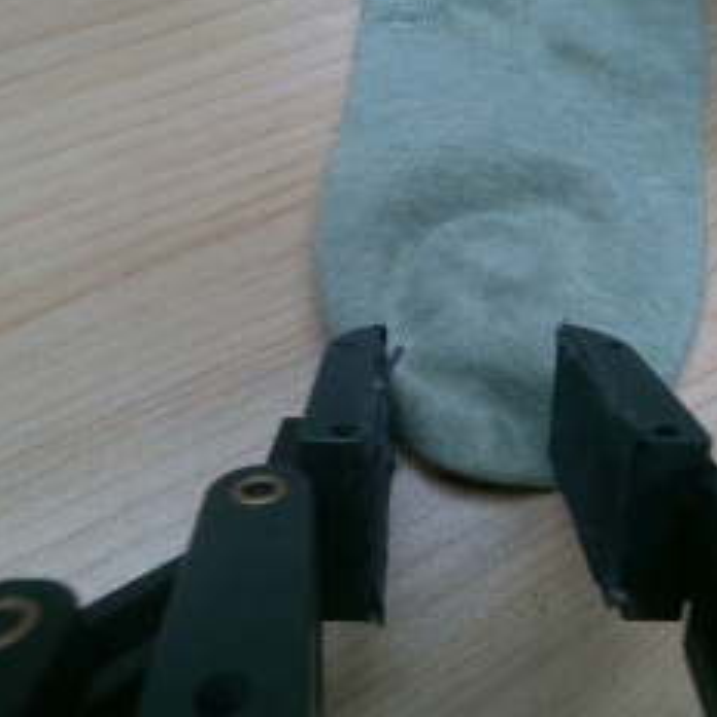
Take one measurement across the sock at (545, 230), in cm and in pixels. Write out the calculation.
Actual size ≈ 8.0 cm
Edge pixels: (319, 230), (703, 230)
Apparent size = 703 − 319 = 384 px
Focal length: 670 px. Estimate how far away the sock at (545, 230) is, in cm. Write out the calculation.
Distance = focal length × actual size / apparent size = 670 × 8.0 / 384 = 14.0 cm
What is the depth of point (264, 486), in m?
0.07
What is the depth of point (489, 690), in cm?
9.7
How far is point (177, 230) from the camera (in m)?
0.13
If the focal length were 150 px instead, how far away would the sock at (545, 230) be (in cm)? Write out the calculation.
Distance = focal length × actual size / apparent size = 150 × 8.0 / 384 = 3.1 cm
